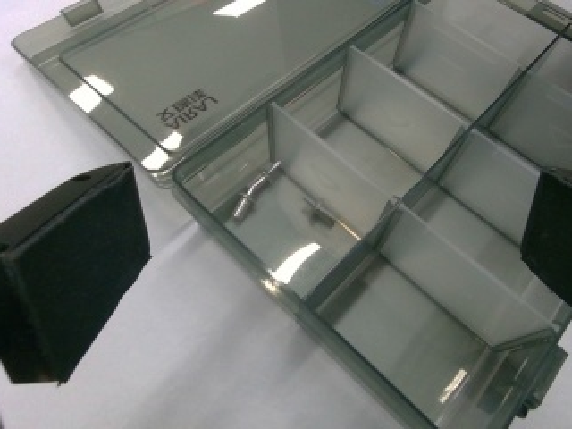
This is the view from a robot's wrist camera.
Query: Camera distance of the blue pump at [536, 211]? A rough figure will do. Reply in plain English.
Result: This image doesn't seem to have a blue pump in it.
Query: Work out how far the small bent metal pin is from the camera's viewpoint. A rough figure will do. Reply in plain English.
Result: I'd say 18 cm.
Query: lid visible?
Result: yep
